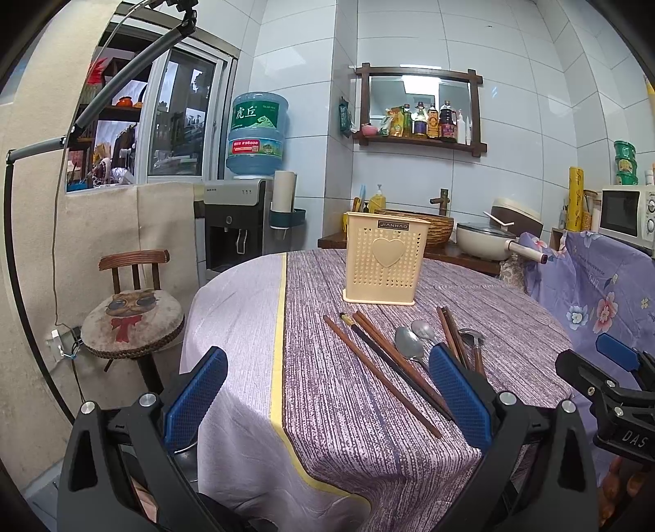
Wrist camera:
Query: Work out whether the point at (372, 127) or the point at (473, 325) is the more distant one.
1: the point at (372, 127)
2: the point at (473, 325)
Result: 1
Query: Roughly how far is the point at (399, 439) from the point at (283, 356) in the actual scene?
1: 47.5 cm
2: 16.2 cm
3: 27.7 cm
4: 81.4 cm
Result: 2
Query: Check the photo: how much farther is the point at (250, 395) than the point at (166, 400)?
1: 14.7 cm
2: 30.7 cm
Result: 1
Query: What's the z-distance of the point at (399, 439) from the camera?
1: 17.0 cm
2: 5.1 cm
3: 7.6 cm
4: 11.4 cm
Result: 1
Query: Out of the point at (471, 152) and the point at (283, 356), which is closer in?
1: the point at (471, 152)
2: the point at (283, 356)
Result: 2
Query: Estimate how far the point at (473, 325) lies from the point at (166, 400) in the physical scene.
1: 43.1 cm
2: 93.1 cm
3: 19.9 cm
4: 201.1 cm
Result: 1
